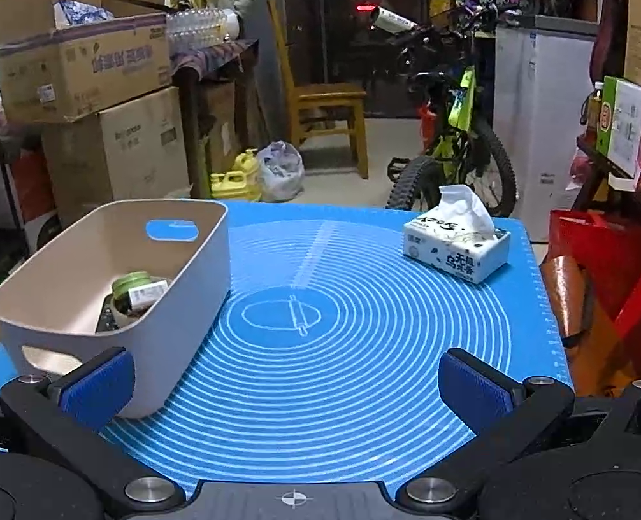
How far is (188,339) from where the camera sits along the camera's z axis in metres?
0.484

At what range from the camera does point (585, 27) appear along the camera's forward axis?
49.46 inches

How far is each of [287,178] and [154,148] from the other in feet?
2.712

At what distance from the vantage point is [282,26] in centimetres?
208.5

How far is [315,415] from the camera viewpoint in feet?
1.434

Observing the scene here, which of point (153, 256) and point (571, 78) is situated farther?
point (571, 78)

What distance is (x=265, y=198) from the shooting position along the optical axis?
2.099m

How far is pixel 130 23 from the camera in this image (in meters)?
1.119

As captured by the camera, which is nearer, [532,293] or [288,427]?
[288,427]

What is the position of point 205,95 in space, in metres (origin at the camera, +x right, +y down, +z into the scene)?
(-0.426, -0.616, 1.675)

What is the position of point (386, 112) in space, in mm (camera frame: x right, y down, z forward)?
(491, -1080, 3374)

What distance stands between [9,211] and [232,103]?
42.52 inches

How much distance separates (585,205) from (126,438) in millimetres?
1355

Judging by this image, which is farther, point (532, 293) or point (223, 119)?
point (223, 119)

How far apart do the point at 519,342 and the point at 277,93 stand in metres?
2.257

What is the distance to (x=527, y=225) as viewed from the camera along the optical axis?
1.662 m

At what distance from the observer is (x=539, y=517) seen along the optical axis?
0.049 m

